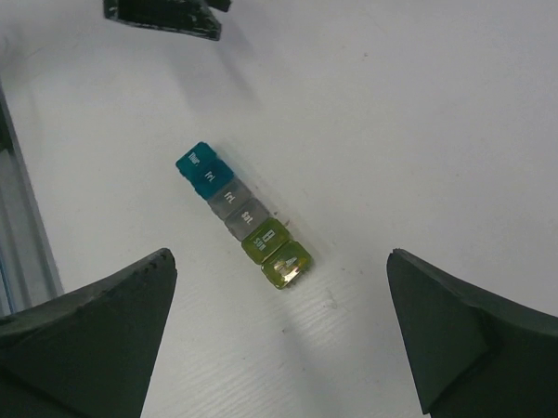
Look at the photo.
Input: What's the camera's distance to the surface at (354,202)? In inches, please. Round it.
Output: The surface at (354,202) sits about 14 inches away.
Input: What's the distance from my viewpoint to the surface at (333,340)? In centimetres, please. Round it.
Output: I'd estimate 31 centimetres.
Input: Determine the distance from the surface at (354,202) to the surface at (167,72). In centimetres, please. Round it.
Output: Close to 28 centimetres.
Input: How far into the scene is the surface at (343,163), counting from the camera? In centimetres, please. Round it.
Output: The surface at (343,163) sits about 37 centimetres away.
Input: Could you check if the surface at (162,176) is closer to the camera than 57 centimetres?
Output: Yep
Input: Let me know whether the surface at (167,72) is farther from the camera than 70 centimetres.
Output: Nope
